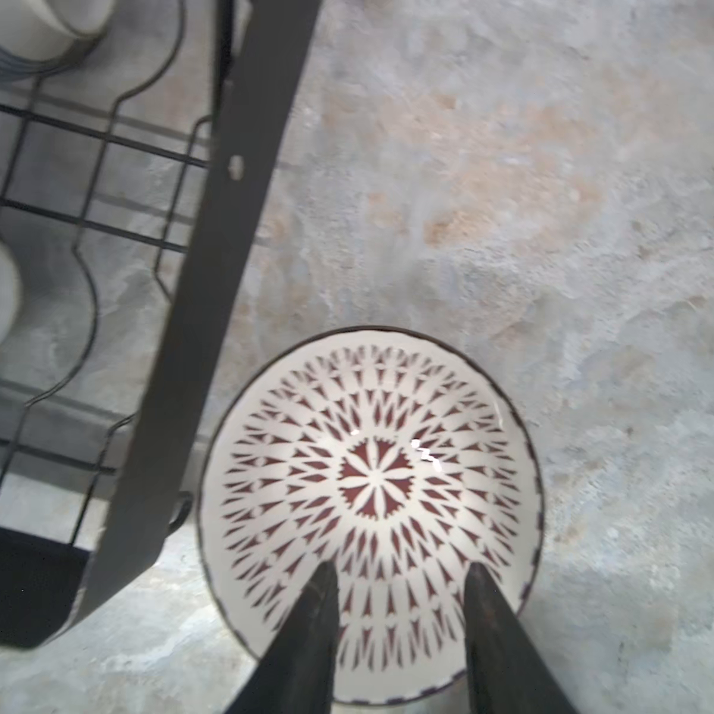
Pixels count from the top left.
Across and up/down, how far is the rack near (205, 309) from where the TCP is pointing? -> Adjust 0.079 meters left and 0.034 meters up.
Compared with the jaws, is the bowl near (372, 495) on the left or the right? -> left
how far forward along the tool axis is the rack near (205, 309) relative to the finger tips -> Approximately 0.083 meters.
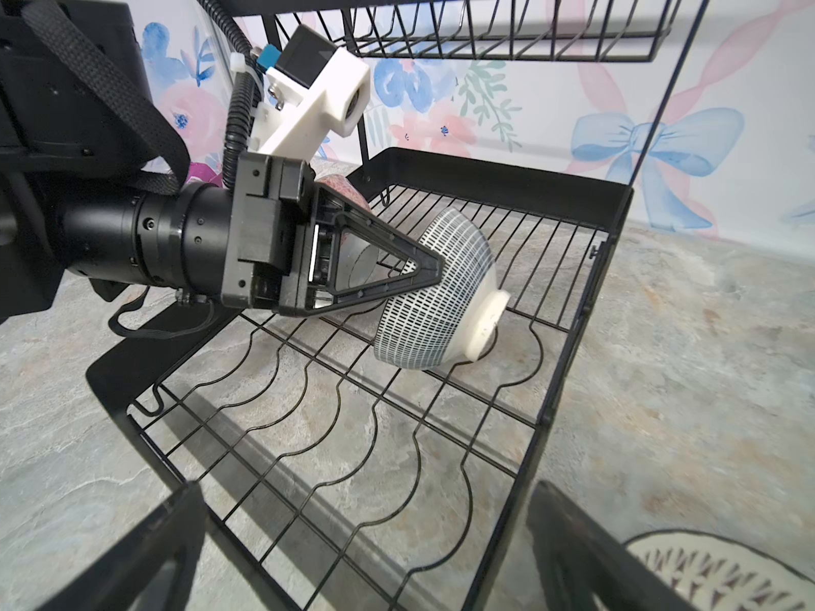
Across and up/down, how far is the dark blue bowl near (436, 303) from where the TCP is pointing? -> Adjust 0.037 meters right and 0.000 meters up.
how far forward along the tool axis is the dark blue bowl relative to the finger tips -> Approximately 0.117 meters.
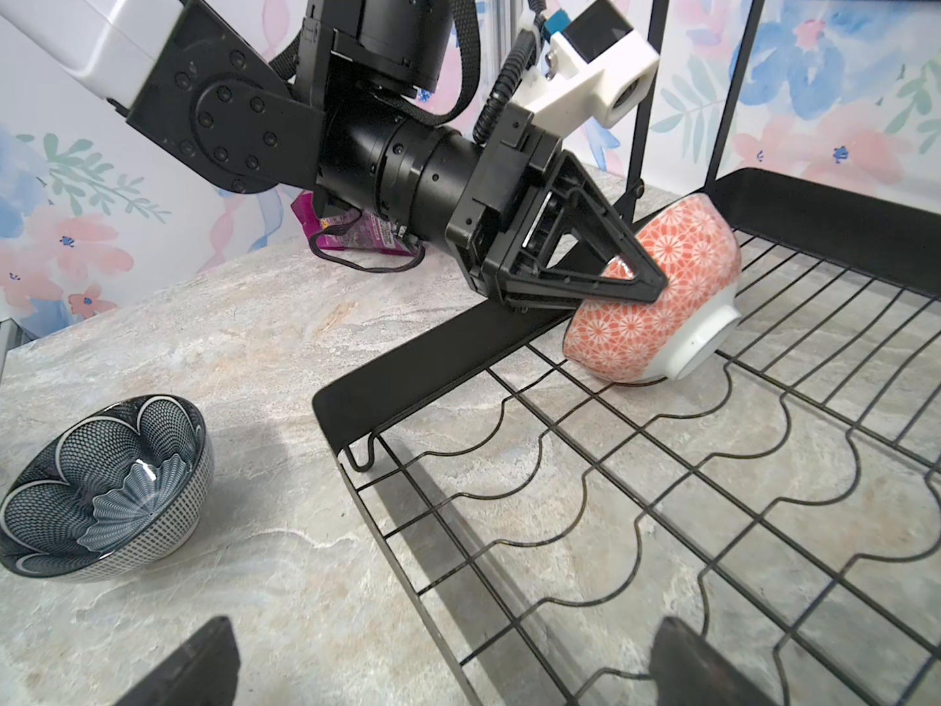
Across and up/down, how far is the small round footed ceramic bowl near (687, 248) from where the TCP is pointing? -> Adjust 0.127 meters right and 0.047 meters up.
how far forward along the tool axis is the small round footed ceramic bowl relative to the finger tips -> Approximately 0.182 meters.
